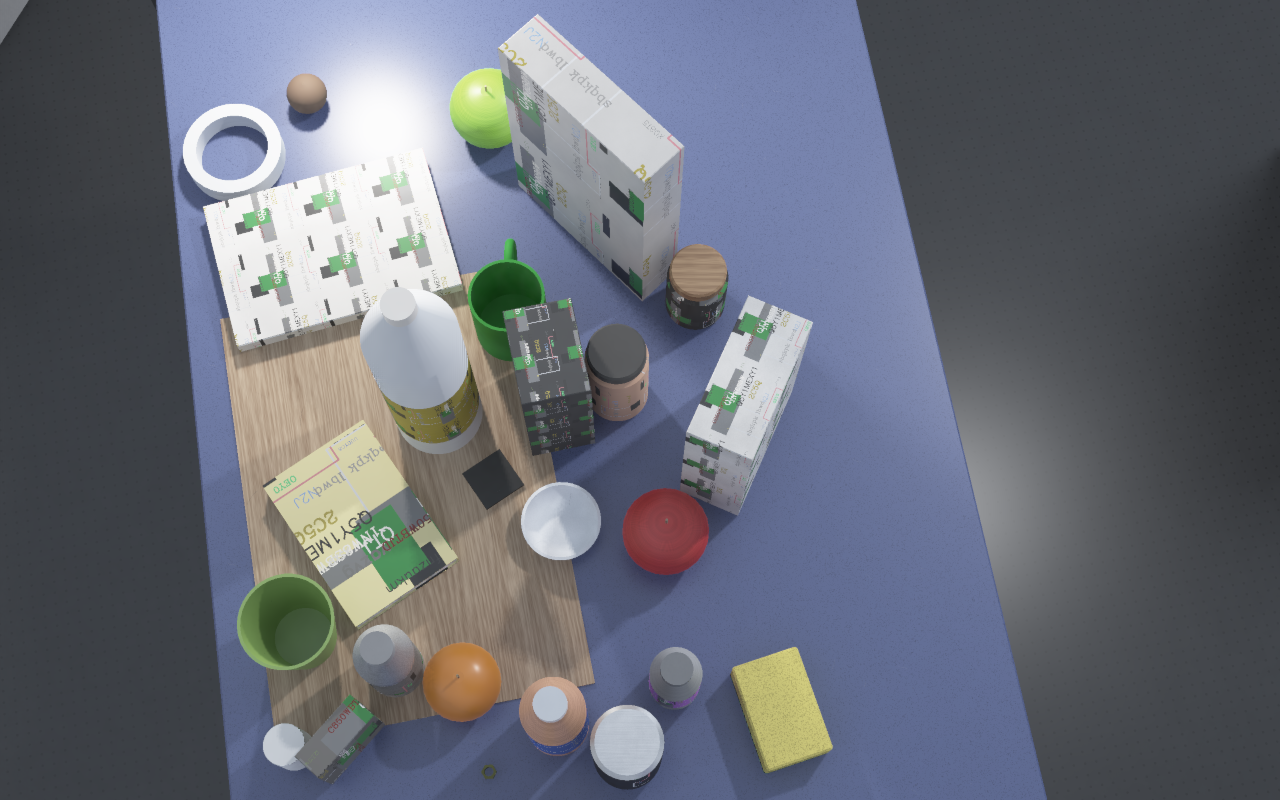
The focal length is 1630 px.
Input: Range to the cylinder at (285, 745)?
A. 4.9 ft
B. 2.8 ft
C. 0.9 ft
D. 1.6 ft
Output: A
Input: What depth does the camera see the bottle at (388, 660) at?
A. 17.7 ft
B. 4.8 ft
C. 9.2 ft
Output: B
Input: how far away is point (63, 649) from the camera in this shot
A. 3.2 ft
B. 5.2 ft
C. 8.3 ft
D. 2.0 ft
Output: C
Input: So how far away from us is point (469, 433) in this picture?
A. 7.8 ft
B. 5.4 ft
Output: B
